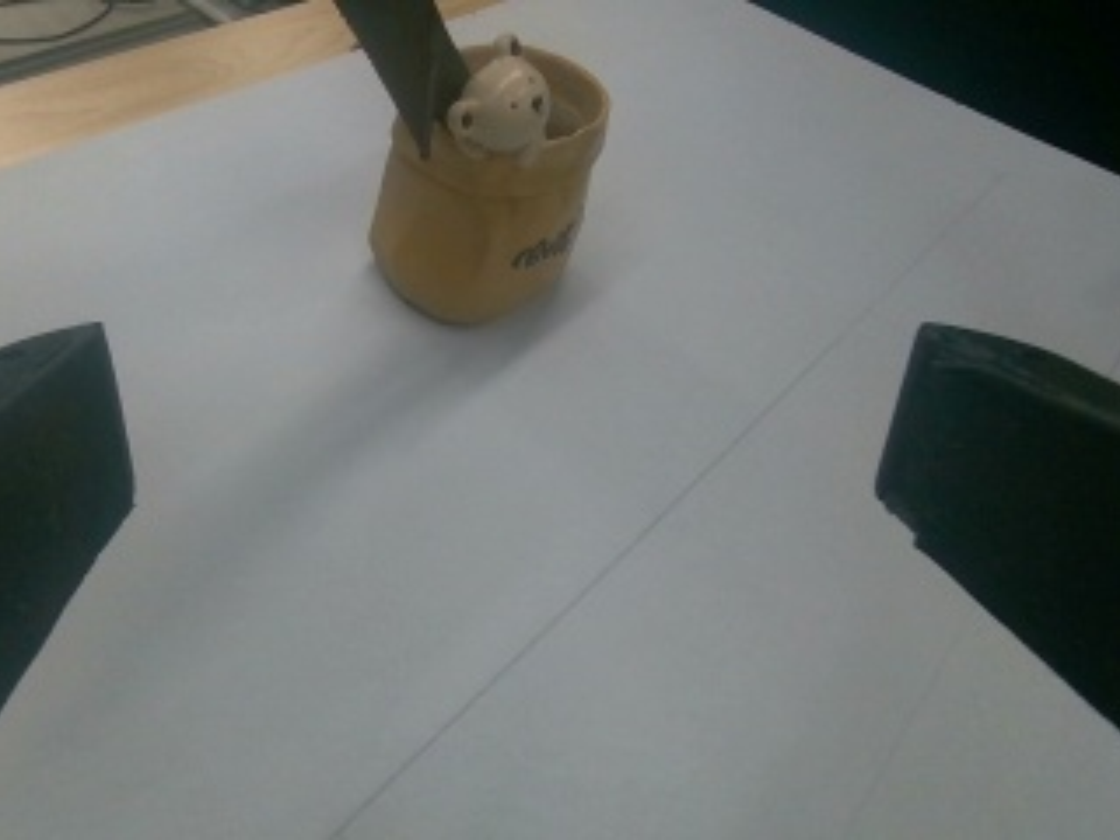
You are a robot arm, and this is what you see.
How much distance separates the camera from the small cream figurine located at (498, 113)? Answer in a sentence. I'd estimate 225 mm.
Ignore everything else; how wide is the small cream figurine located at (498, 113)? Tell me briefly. Somewhere near 27 mm.
